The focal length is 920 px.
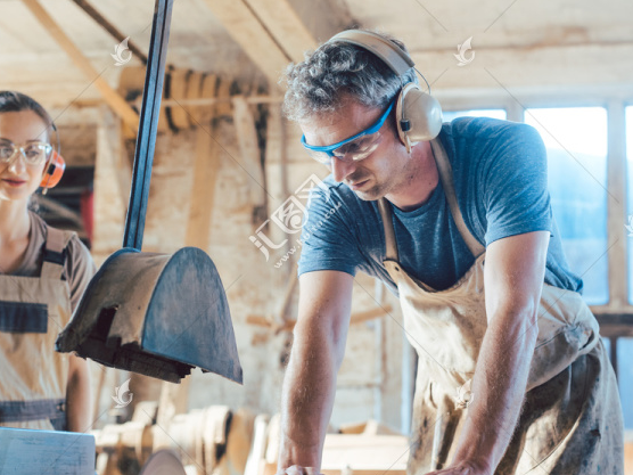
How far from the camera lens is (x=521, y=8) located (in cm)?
630

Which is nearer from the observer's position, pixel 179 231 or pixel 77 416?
pixel 77 416

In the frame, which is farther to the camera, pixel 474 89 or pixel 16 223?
pixel 474 89

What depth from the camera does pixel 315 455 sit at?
1952 millimetres

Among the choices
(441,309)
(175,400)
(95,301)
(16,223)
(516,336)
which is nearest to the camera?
(95,301)

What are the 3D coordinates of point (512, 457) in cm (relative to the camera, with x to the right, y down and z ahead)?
(44, 50, 210)

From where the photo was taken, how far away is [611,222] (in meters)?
6.77

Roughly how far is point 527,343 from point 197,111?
5.54 metres

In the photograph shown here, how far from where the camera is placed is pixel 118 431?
596cm

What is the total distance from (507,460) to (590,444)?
0.19m

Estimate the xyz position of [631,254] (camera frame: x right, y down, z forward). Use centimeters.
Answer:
(229, 12, 673)

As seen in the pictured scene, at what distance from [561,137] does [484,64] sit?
0.81 meters

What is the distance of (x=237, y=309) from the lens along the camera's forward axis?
6.82 metres

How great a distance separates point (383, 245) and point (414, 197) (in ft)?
0.55

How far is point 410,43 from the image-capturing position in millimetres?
6790

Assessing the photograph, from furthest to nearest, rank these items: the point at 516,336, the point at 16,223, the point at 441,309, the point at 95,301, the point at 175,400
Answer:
the point at 175,400 → the point at 16,223 → the point at 441,309 → the point at 516,336 → the point at 95,301

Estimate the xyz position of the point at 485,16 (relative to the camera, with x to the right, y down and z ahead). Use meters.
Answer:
(1.19, -1.55, 6.45)

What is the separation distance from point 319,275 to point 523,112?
522 cm

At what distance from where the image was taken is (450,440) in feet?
7.36

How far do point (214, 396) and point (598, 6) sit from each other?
12.7 feet

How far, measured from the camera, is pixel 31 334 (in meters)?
2.58

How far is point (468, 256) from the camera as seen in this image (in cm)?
212

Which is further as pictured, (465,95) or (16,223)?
(465,95)
